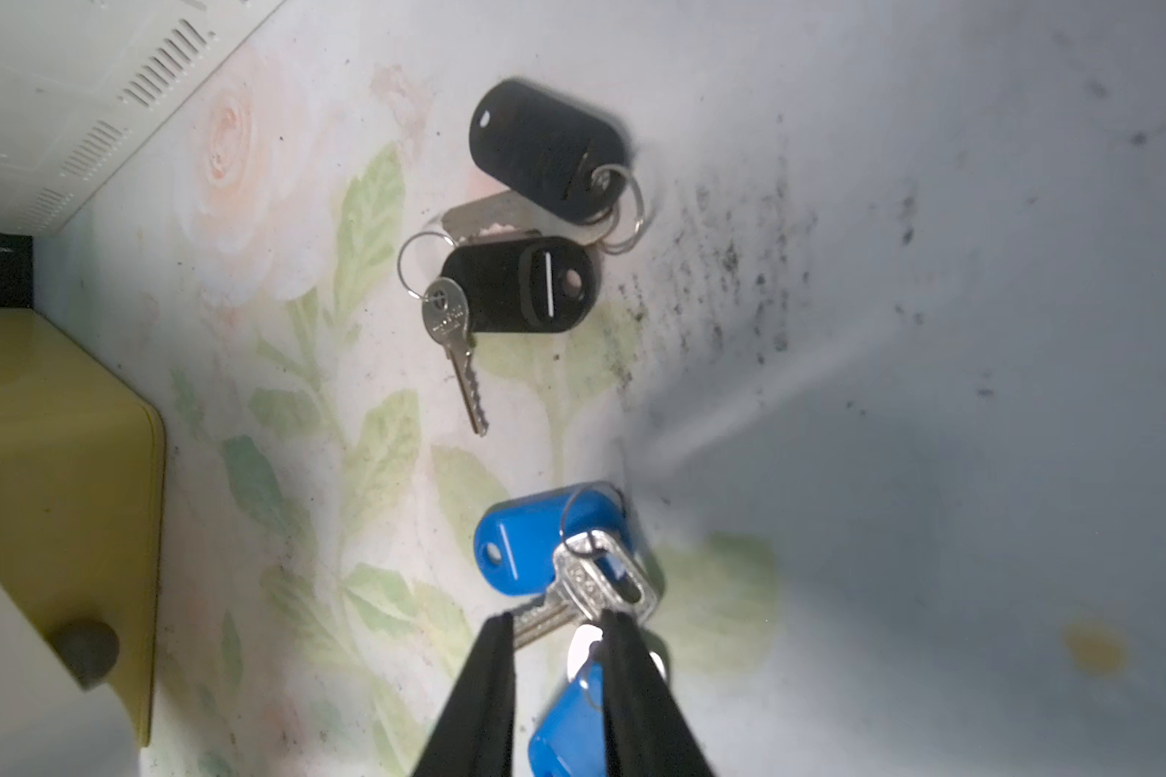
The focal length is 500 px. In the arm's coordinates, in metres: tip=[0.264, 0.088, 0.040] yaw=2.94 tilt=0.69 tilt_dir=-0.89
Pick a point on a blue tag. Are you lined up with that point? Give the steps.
Blue tag: pixel (516, 533)
Going straight down, the gripper lands at: (605, 578)
Error right in the image: about -0.026 m
Error up in the image: about 0.004 m
Image right, in the arm's axes = (cos(yaw), sin(yaw)) = (cos(2.94), sin(2.94)) = (-0.980, 0.200)
Image up, in the arm's axes = (-sin(yaw), cos(yaw)) = (-0.200, -0.980)
Move = error right * image right + error up * image up = -0.026 * (-0.980, 0.200) + 0.004 * (-0.200, -0.980) = (0.025, -0.009) m
Goal = tip + move = (0.264, 0.088) + (0.025, -0.009) = (0.289, 0.079) m
Length of the move = sqrt(0.025^2 + (-0.009)^2) = 0.027 m
Lined up (within 0.02 m)? 0.027 >= 0.02, so no
